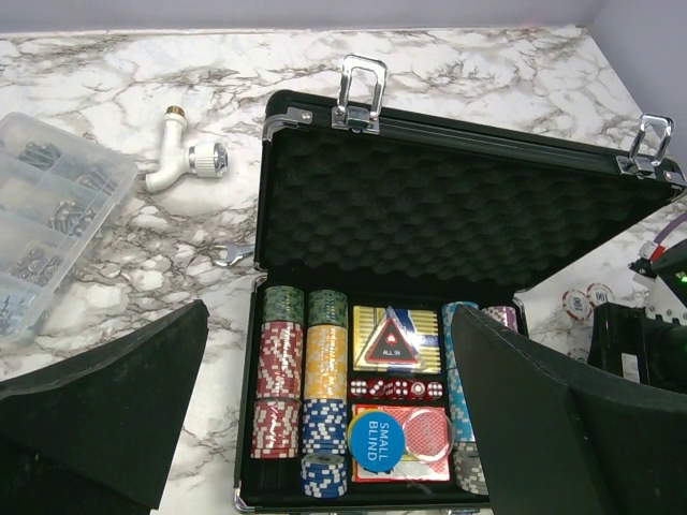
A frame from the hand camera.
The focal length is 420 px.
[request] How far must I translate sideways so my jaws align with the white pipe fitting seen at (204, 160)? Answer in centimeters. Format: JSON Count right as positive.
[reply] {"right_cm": -14.7}
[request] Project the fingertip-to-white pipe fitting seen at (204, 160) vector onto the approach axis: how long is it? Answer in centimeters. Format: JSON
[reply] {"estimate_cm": 29.5}
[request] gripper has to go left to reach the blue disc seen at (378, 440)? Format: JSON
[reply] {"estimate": false}
